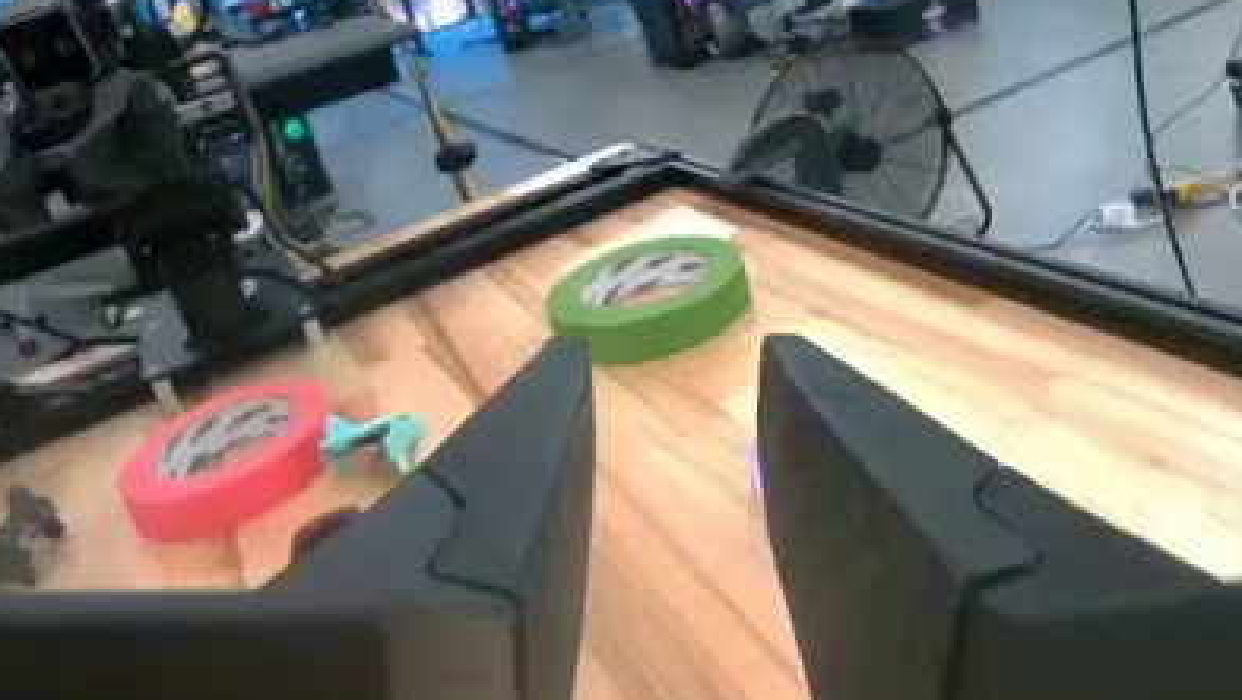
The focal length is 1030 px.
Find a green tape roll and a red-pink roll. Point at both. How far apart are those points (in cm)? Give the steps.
Green tape roll: at (660, 292), depth ~ 59.3 cm
Red-pink roll: at (217, 483), depth ~ 51.9 cm
Offset in the image plane ~ 24.6 cm
Depth offset = 59.3 - 51.9 = 7.4 cm
Total distance = sqrt(offset in the image plane**2 + depth offset**2) = sqrt(24.6**2 + 7.4**2) = 25.7 cm
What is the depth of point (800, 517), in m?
0.09
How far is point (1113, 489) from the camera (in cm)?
37.3
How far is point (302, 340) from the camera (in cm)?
74.0
